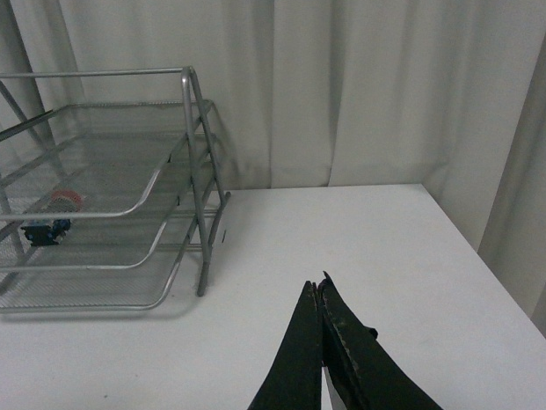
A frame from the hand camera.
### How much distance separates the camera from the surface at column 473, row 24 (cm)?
54.3 cm or so.

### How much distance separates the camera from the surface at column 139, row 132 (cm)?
63.4 cm or so.

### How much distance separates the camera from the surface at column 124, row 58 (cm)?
56.6 cm or so.

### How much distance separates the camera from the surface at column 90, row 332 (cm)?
41.3 cm or so.

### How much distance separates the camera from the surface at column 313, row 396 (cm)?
6.0 cm or so.

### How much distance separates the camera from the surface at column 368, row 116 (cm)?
61.6 cm or so.

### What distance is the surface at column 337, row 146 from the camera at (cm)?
The surface at column 337, row 146 sits about 64.4 cm away.

